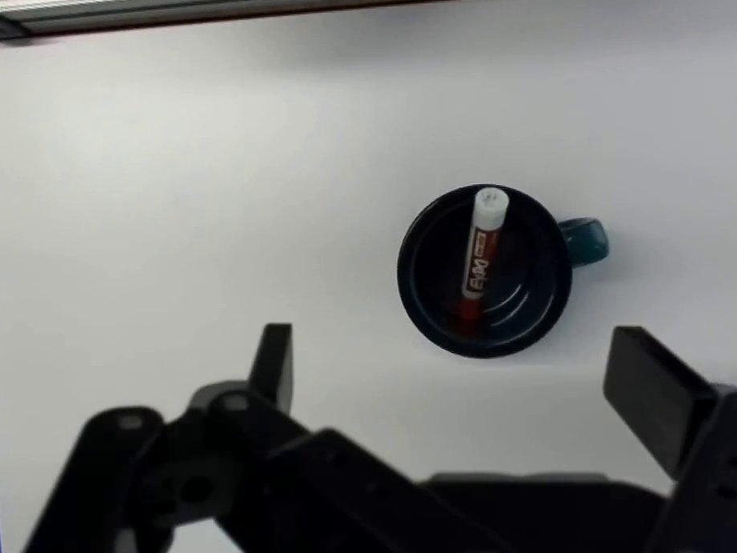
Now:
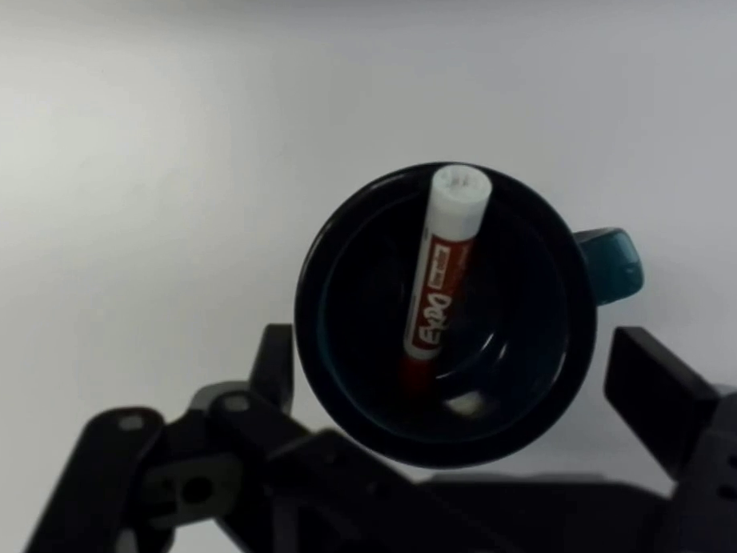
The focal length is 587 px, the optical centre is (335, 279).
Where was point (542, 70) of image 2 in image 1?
[563, 105]
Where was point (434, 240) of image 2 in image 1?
[477, 229]
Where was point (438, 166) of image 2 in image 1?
[479, 188]
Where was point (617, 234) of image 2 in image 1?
[592, 223]
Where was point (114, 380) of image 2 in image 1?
[277, 312]
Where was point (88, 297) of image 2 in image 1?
[261, 259]
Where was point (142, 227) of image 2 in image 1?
[294, 215]
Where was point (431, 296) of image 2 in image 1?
[476, 260]
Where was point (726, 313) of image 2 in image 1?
[689, 271]
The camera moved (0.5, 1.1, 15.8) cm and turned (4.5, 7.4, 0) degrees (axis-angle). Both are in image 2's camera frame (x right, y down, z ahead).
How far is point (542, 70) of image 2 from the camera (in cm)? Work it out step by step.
Match in image 1: (563, 105)
Lens distortion: small
With the camera's turn undone = (563, 105) rotated by (-4.5, -7.4, 0) degrees = (476, 160)
Disparity in y = 160 - 70 = 90 px
Pixels from centre = 160 - 279 = -119 px
Depth = (focal length × move down - pixels from centre × move ahead) / disparity = (587 × 1.1 - (-119) × 15.8) / 90 = (645.7 - (-1880.2)) / 90 = 2525.9 / 90 = 28.1 cm
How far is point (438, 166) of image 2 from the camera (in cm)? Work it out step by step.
Match in image 1: (479, 188)
Lens distortion: small
With the camera's turn undone = (479, 188) rotated by (-4.5, -7.4, 0) degrees = (400, 236)
Disparity in y = 236 - 166 = 70 px
Pixels from centre = 236 - 279 = -43 px
Depth = (focal length × move down - pixels from centre × move ahead) / disparity = (587 × 1.1 - (-43) × 15.8) / 70 = (645.7 - (-679.4)) / 70 = 1325.1 / 70 = 18.9 cm
